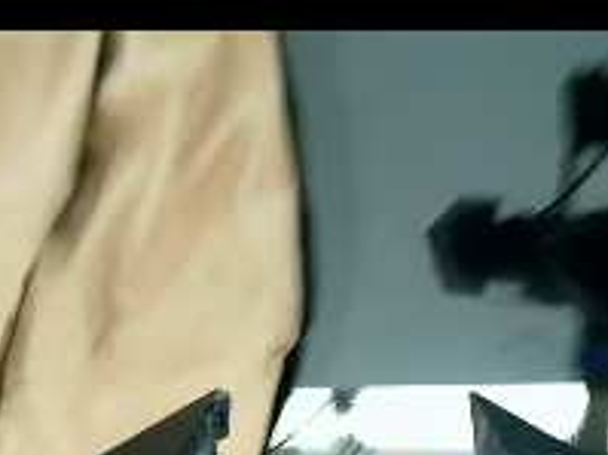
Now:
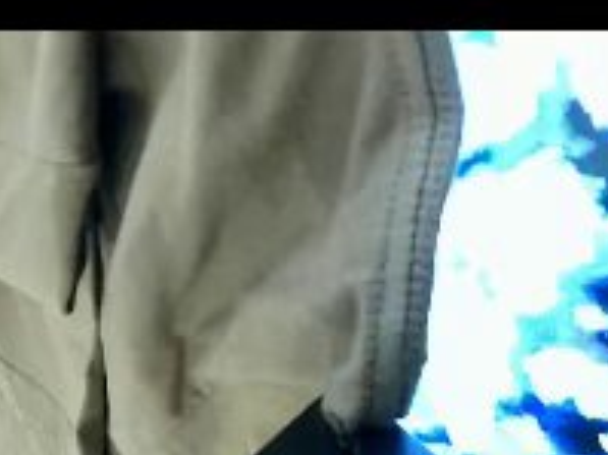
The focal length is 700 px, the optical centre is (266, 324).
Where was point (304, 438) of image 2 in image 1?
on the gripper
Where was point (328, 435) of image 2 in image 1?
on the gripper
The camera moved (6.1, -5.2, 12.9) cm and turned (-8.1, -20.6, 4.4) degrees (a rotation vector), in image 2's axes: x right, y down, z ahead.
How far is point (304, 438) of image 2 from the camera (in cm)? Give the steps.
Match in image 1: it moves with the camera, so can't triangulate
Estimated depth ≈ 13.4 cm
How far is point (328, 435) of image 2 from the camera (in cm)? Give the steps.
Match in image 1: it moves with the camera, so can't triangulate
Estimated depth ≈ 13.7 cm
